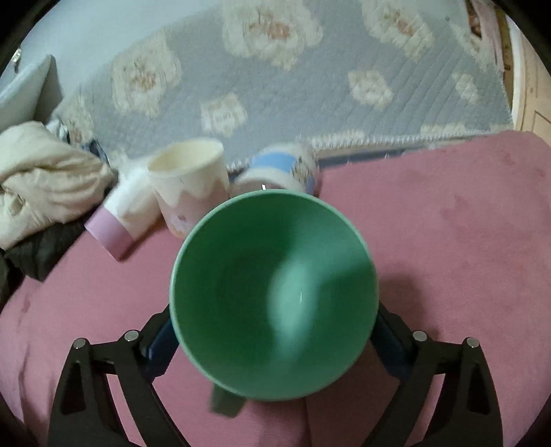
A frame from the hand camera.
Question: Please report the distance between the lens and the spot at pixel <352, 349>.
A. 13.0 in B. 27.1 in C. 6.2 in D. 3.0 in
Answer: D

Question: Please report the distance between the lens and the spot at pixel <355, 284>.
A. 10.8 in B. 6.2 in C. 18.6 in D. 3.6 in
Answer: D

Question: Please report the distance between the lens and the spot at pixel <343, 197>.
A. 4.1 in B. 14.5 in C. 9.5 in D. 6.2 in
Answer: C

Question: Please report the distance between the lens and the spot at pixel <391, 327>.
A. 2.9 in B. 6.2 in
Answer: A

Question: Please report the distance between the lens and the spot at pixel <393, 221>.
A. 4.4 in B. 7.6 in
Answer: B

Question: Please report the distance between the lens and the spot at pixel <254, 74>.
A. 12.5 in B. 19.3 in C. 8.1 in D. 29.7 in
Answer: A

